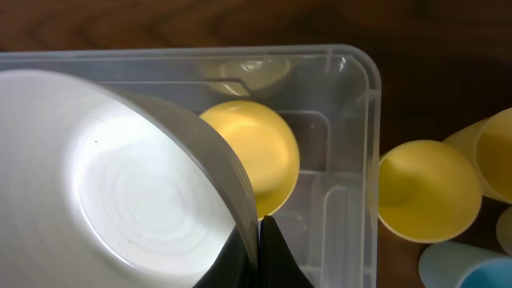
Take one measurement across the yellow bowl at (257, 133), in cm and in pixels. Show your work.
Real size ≈ 10.9 cm
Edge pixels: (233, 101), (288, 197)
Size in the image = √((288 - 233)² + (197 - 101)²) = 111 px
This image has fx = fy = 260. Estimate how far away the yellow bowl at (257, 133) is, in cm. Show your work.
Distance from the camera = focal length × real size / size in the image = 260 × 10.9 / 111 = 25.5 cm
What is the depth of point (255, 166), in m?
0.286
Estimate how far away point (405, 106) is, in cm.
28.3
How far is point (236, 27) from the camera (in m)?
0.330
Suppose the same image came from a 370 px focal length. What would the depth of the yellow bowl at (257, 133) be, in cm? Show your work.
Distance from the camera = focal length × real size / size in the image = 370 × 10.9 / 111 = 36.3 cm
